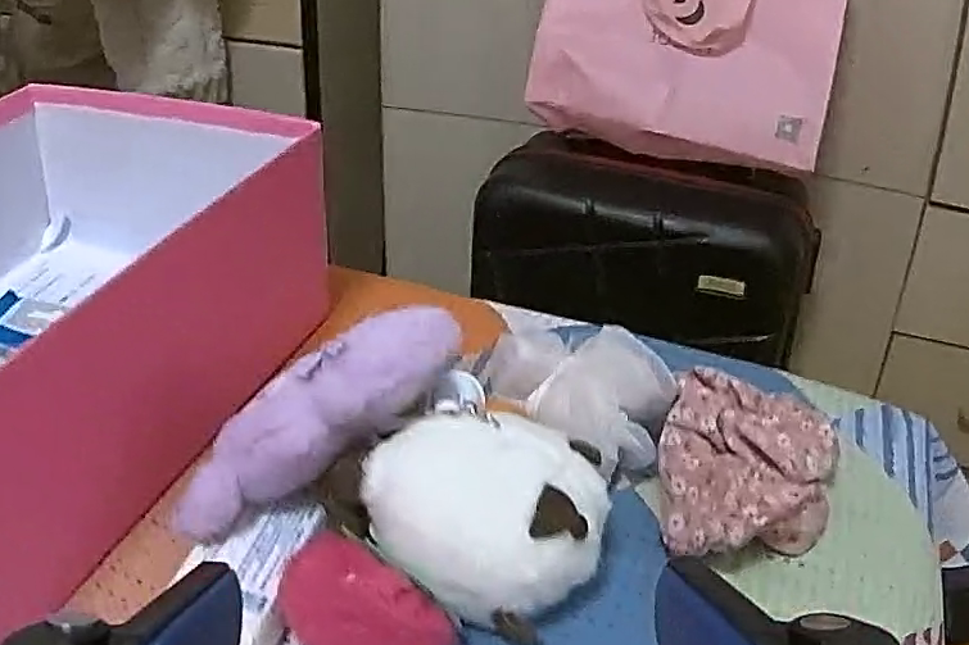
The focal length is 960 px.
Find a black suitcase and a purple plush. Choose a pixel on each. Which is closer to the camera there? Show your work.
Black suitcase: pixel (641, 248), depth ≈ 94.0 cm
Purple plush: pixel (320, 402), depth ≈ 33.4 cm
Depths: 33.4 < 94.0
Closer: purple plush
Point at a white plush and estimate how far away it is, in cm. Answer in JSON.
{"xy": [487, 517], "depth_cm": 31.5}
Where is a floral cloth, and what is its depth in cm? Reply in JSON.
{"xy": [743, 459], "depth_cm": 37.3}
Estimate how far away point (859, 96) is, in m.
0.98
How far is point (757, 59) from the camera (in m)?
0.88
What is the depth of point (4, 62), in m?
1.47
